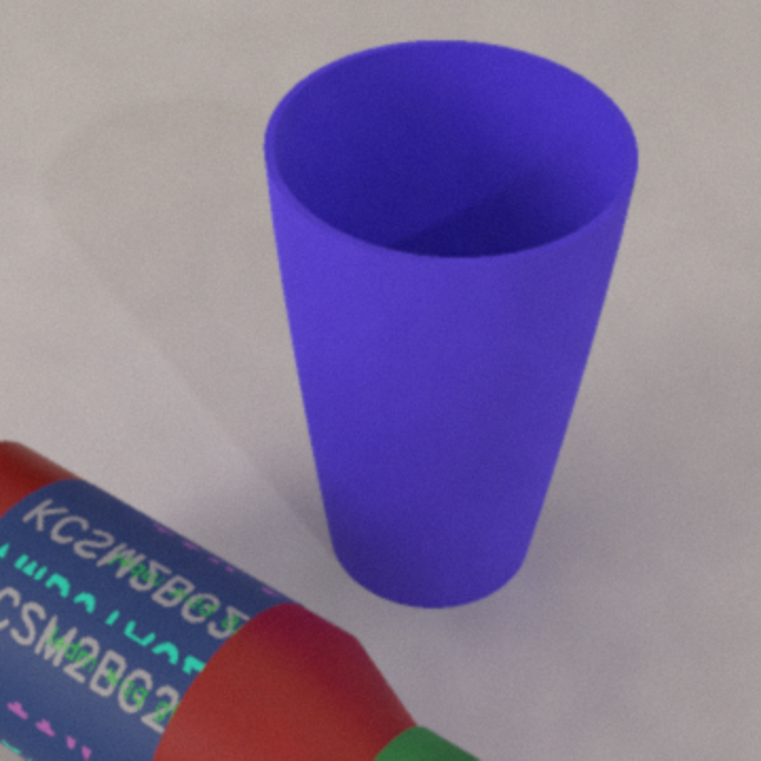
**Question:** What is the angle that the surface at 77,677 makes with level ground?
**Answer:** 45°

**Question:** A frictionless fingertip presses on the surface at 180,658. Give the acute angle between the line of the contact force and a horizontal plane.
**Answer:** 73°

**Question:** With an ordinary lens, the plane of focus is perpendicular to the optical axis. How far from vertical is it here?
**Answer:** 43°

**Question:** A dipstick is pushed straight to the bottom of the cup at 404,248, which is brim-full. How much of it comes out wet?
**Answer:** 8.0 cm

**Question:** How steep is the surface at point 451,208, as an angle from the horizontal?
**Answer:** 84°

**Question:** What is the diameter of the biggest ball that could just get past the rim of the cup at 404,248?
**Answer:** 5.5 cm

